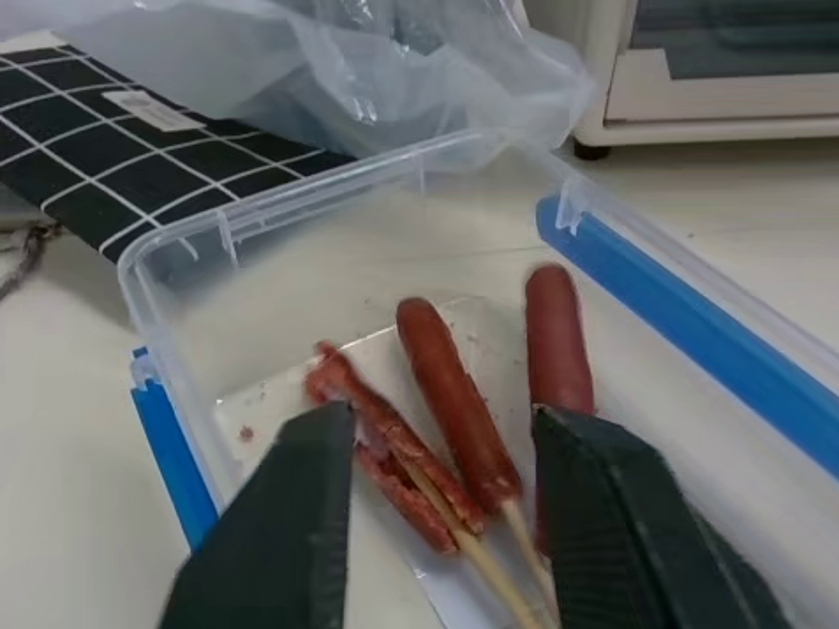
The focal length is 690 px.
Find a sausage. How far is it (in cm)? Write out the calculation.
Location: (453, 397)
Edges: (434, 414), (479, 393)
Size in the image = √((479 − 434)² + (414 − 393)²) = 50 px
True size ≈ 1.5 cm
Depth = focal length × true size / size in the image = 690 × 1.5 / 50 = 20.7 cm
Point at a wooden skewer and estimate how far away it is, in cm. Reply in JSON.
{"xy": [473, 543], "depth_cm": 18.6}
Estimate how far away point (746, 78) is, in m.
0.27
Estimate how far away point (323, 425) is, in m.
0.09
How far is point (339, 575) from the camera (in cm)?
7.6
